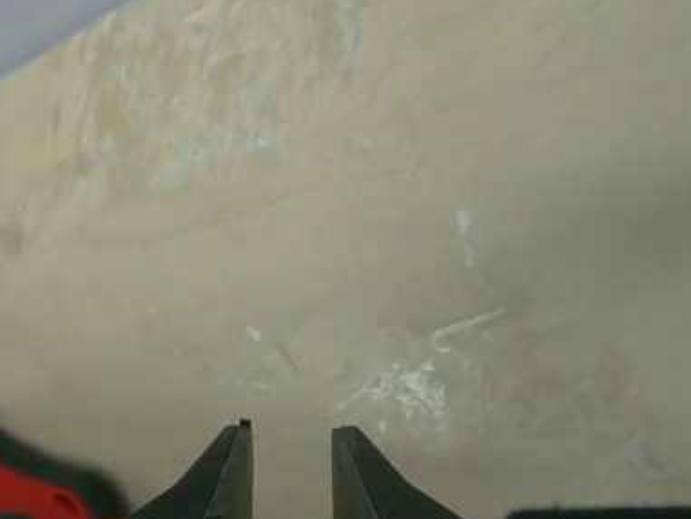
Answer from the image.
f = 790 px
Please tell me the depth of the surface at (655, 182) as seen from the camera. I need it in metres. The depth is 0.23 m.
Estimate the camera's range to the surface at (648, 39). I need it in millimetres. It's about 230 mm away.
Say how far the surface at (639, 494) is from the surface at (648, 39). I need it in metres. Looks like 0.13 m.
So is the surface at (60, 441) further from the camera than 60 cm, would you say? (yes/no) No
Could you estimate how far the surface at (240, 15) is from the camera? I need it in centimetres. Roughly 29 cm.
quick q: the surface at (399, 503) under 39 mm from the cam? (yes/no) No
